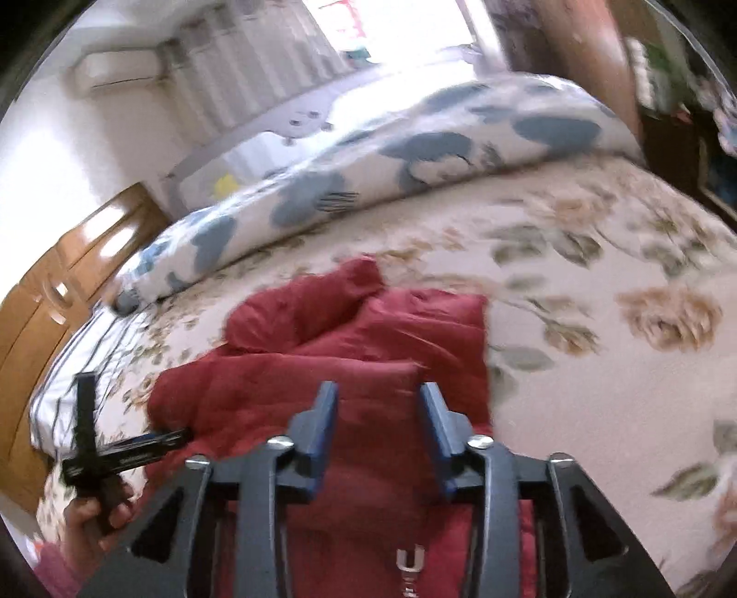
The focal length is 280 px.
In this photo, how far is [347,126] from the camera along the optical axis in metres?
1.15

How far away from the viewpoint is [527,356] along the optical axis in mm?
255

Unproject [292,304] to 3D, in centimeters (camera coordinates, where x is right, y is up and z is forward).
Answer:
(-11.1, 1.5, 37.5)

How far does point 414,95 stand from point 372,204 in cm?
85.7

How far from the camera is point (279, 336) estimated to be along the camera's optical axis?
1.183ft

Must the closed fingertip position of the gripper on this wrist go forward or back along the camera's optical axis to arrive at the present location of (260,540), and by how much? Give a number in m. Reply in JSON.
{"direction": "back", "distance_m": 0.087}

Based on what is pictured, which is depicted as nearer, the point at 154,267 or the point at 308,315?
the point at 308,315

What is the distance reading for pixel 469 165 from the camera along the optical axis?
59.0 cm

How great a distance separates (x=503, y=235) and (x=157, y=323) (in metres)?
0.97

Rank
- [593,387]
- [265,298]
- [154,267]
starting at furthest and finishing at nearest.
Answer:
[154,267]
[265,298]
[593,387]

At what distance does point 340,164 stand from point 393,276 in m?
0.42

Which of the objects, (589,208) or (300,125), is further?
(300,125)

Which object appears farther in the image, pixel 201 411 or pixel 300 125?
pixel 300 125

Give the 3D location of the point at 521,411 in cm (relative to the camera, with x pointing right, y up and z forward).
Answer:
(13.1, -8.5, 21.9)

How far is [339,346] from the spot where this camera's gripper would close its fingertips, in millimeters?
126

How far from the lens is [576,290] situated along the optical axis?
28.3 centimetres

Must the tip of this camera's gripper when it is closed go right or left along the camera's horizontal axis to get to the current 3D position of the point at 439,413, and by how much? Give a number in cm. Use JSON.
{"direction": "right", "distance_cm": 2.2}

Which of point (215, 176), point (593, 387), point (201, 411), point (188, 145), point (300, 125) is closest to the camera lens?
point (593, 387)

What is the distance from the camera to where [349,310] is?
348mm

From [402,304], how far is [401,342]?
0.315ft

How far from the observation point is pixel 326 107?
42.30 inches

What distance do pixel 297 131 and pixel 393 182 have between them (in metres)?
0.89

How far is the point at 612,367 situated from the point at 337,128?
1.41 m

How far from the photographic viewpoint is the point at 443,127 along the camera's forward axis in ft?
1.97

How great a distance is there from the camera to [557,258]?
1.090ft

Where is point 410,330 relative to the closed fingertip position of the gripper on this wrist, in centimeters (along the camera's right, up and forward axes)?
(2.9, 2.4, 10.6)

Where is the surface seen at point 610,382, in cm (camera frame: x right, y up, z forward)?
(22.1, -6.3, 19.2)
